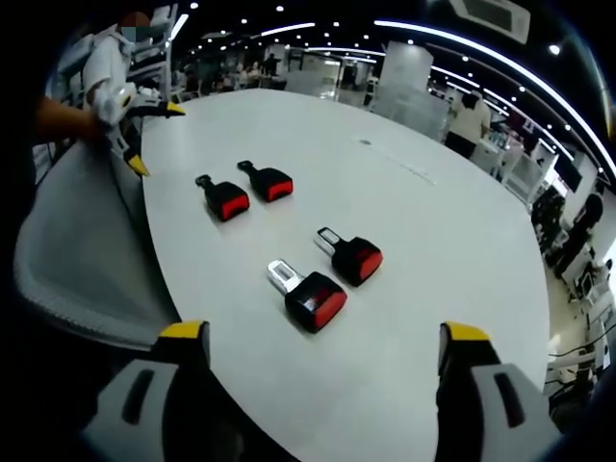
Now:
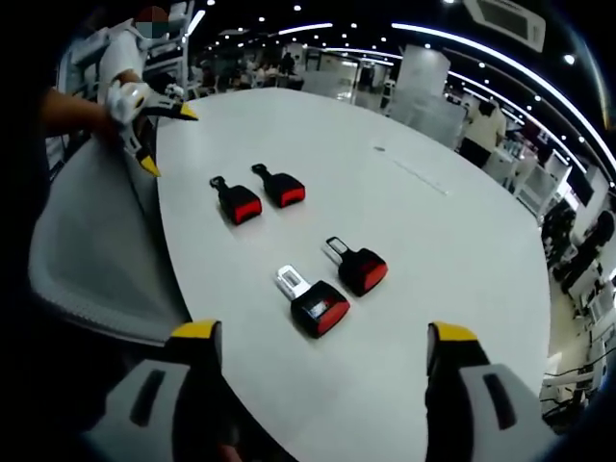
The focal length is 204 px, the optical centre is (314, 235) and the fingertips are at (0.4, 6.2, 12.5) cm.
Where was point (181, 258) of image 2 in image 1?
[168, 257]
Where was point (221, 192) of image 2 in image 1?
[208, 190]
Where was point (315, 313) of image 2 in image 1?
[311, 306]
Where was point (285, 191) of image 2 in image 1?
[272, 185]
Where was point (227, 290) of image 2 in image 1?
[217, 287]
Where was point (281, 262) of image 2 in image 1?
[271, 256]
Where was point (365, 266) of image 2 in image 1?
[359, 255]
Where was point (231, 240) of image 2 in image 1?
[218, 236]
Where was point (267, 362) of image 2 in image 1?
[263, 360]
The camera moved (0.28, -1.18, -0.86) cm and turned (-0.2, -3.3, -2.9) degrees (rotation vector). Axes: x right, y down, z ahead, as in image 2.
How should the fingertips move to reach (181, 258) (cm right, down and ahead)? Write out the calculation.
In image 1: (168, 257)
Lens distortion: too large to triangulate
Depth by eye ~ 23.4 cm
Right of the camera ~ -18.2 cm
Down from the camera ~ 3.2 cm
Offset = (right, down, depth) - fingertips = (-18.2, 3.2, 23.4) - (0.4, 6.2, 12.5) = (-18.6, -3.0, 10.9) cm
Is that point where the fingertips would close? no
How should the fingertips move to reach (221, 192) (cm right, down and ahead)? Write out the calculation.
In image 1: (208, 190)
Lens distortion: too large to triangulate
Depth by eye ~ 29.8 cm
Right of the camera ~ -14.9 cm
Down from the camera ~ -6.8 cm
Offset = (right, down, depth) - fingertips = (-14.9, -6.8, 29.8) - (0.4, 6.2, 12.5) = (-15.3, -13.0, 17.3) cm
Is that point where the fingertips would close? no
